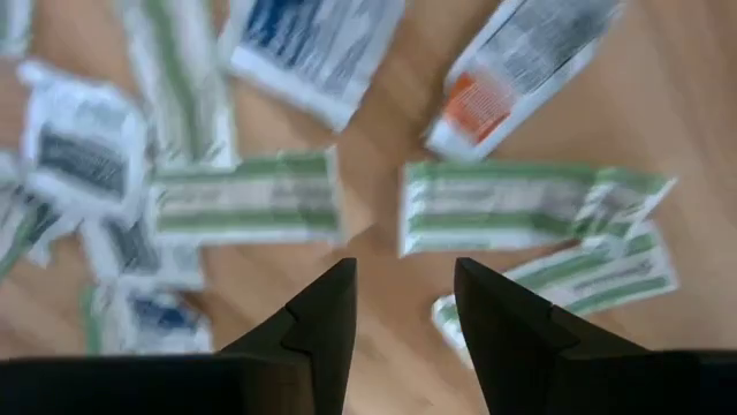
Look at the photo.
Would 'it's to the right of the narrow green-striped white paper strip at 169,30' be a correct hint for locating the green-white strip sachet at 492,205 in this photo?
Yes
In a y-up frame laid over the photo, is the y component of the offset vector from the green-white strip sachet at 492,205 toward the narrow green-striped white paper strip positive or negative?
Positive
Cropping away the lower part of the picture bit by bit, which of the green-white strip sachet at 492,205 or the narrow green-striped white paper strip is the last to remain?
The narrow green-striped white paper strip
After a horizontal mirror of the image, is the narrow green-striped white paper strip found to the right or left of the green-white strip sachet at 492,205?
Right
